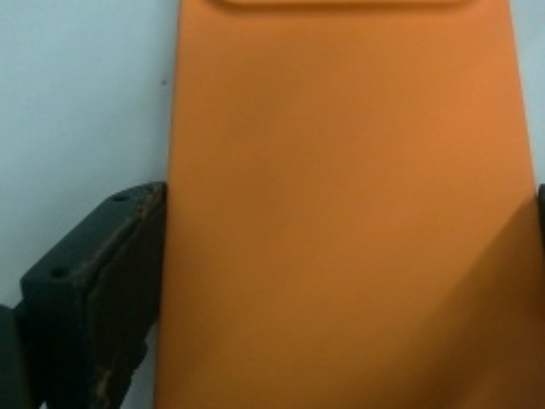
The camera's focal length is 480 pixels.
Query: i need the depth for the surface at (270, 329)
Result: 0.081 m
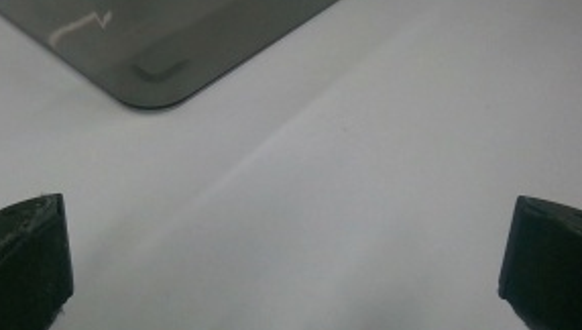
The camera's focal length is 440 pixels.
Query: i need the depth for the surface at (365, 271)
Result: 0.154 m
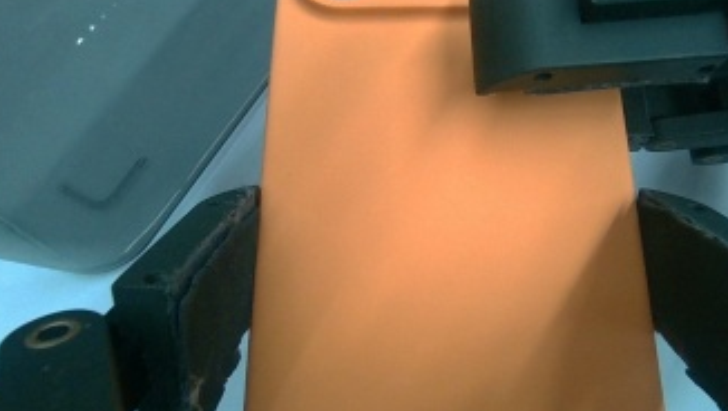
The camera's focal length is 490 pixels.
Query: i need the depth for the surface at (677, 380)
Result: 0.152 m
